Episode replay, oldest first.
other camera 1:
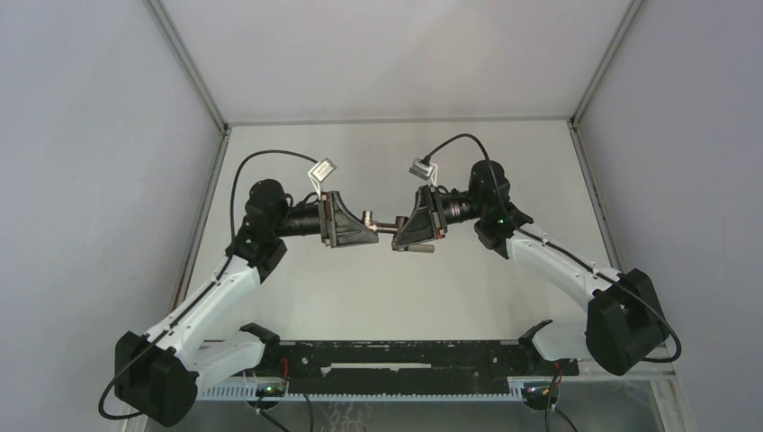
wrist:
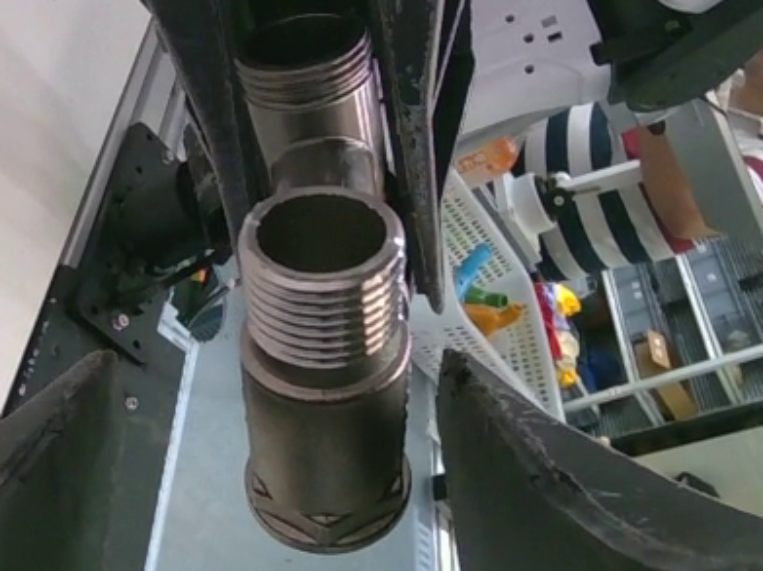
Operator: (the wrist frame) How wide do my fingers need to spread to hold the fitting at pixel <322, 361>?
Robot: 21 mm.
